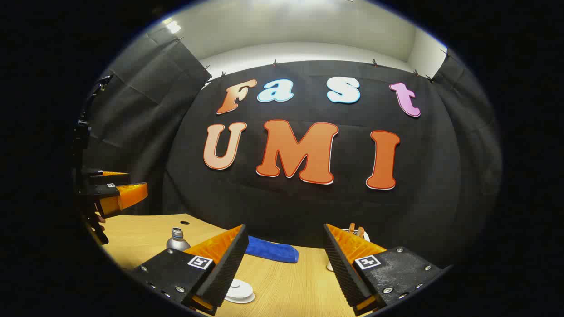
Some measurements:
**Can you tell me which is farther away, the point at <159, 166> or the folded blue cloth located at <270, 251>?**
point at <159, 166>

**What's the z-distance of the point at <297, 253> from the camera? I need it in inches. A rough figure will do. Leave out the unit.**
20

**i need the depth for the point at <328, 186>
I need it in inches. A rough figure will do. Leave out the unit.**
23

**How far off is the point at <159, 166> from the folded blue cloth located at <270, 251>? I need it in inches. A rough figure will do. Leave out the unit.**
41

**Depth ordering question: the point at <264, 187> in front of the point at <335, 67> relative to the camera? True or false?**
true

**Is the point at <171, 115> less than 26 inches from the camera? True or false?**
false

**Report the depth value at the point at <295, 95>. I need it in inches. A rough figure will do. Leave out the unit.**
32

